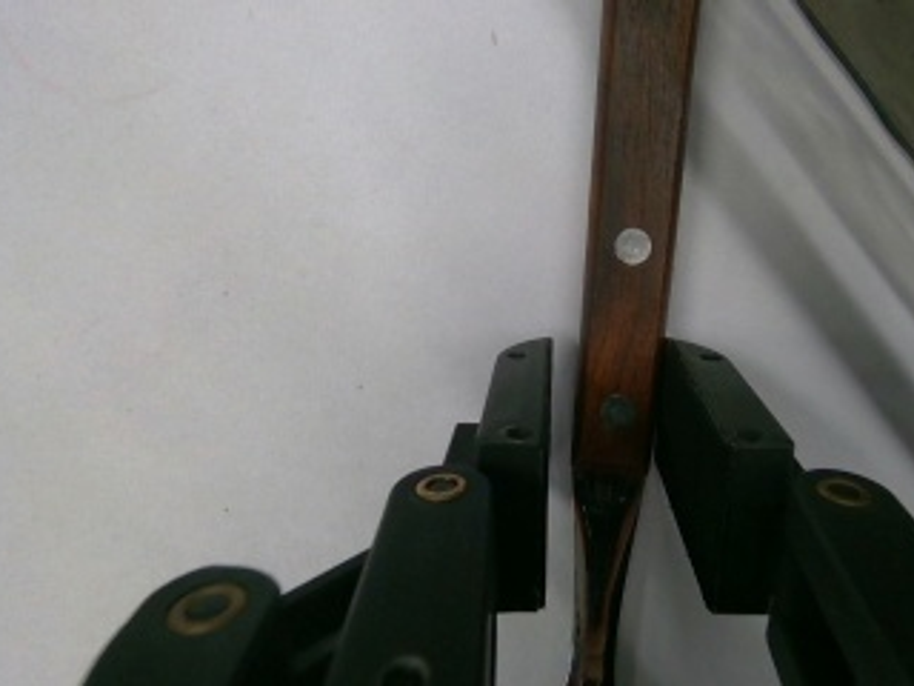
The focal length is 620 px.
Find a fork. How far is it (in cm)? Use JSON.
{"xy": [638, 215], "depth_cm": 8.4}
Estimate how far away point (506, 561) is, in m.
0.07
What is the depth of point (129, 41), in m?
0.11
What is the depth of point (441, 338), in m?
0.11
